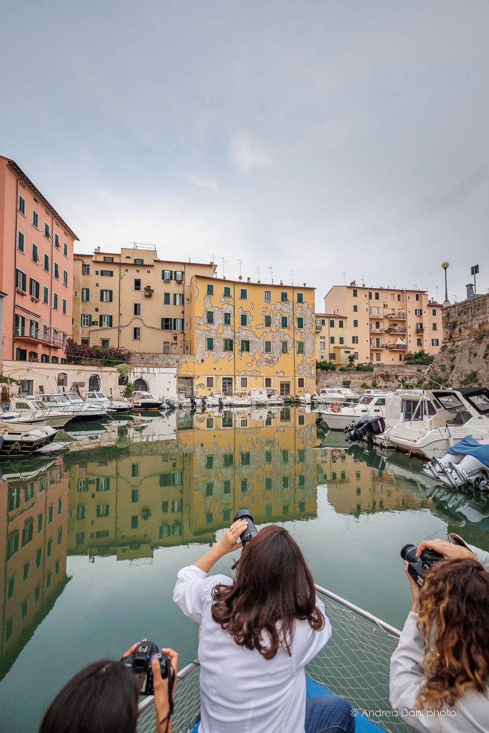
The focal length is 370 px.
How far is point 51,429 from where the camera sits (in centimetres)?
1170

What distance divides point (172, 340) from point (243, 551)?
37665 millimetres

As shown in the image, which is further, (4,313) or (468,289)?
(468,289)

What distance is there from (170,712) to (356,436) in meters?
13.5

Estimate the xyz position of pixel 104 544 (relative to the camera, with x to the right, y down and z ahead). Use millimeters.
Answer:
(-1946, 2474, 5180)

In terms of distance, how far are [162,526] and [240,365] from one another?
30.9 m

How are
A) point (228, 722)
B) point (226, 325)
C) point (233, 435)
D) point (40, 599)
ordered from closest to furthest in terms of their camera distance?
point (228, 722)
point (40, 599)
point (233, 435)
point (226, 325)

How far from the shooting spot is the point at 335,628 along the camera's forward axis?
2.96 metres

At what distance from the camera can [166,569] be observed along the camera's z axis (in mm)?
4500

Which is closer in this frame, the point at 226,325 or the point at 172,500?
the point at 172,500

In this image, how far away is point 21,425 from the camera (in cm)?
1130

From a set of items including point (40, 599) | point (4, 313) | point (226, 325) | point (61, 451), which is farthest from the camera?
point (226, 325)

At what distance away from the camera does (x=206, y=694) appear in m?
1.37

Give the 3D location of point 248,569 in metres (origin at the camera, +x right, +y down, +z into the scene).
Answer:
(0.01, 0.76, 1.40)

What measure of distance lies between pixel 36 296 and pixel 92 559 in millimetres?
22020

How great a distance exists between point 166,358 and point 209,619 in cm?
3338

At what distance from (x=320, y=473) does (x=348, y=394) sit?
16.8m

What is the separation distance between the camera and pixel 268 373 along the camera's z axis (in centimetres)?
3769

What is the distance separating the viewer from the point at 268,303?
125 ft

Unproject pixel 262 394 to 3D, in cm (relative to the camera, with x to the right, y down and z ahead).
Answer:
(173, 268, 3584)

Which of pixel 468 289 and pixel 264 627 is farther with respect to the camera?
pixel 468 289

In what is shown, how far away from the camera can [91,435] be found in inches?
586

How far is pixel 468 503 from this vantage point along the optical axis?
7066 mm
